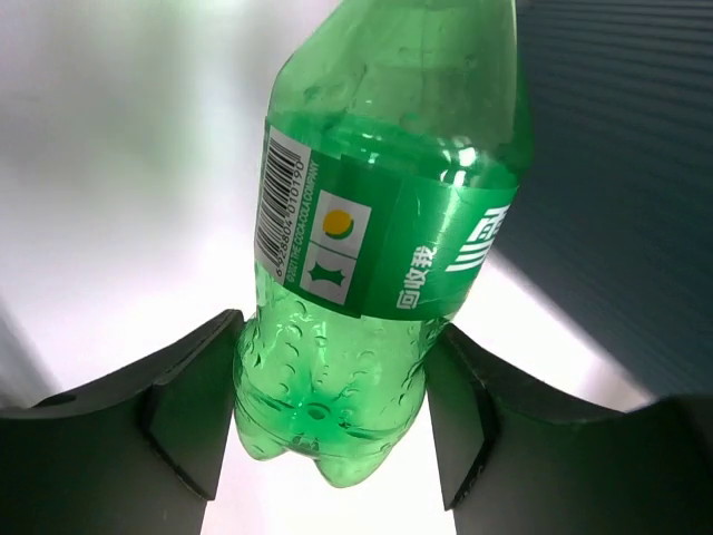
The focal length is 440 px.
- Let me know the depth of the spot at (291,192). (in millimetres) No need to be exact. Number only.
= 98
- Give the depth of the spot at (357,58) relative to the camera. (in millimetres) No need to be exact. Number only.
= 94
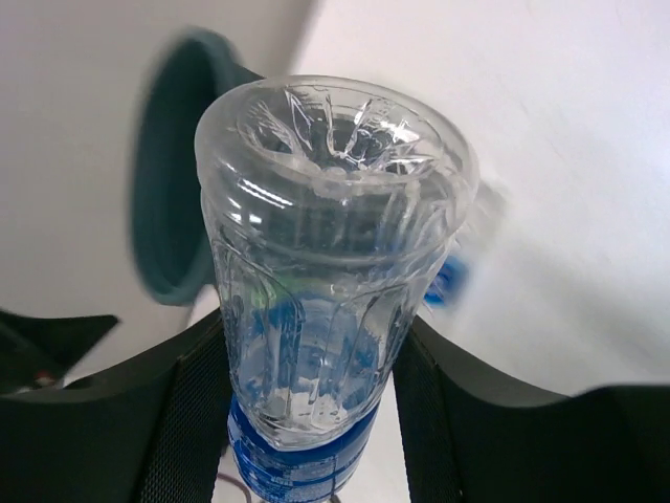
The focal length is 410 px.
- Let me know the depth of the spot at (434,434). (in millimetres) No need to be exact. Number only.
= 82
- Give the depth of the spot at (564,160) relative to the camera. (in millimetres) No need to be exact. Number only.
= 340
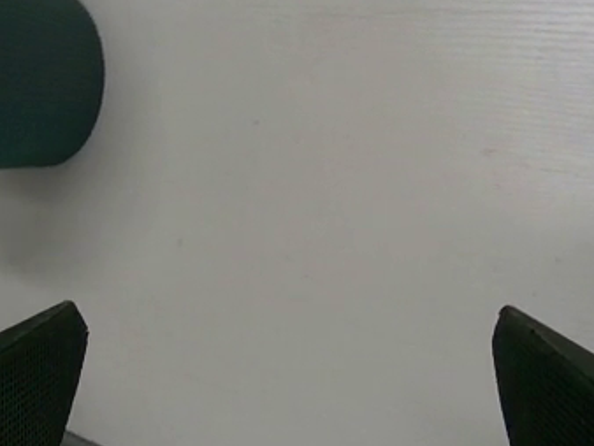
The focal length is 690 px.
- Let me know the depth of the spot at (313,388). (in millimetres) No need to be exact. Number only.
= 497
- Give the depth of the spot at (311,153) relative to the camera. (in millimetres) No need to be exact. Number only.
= 490
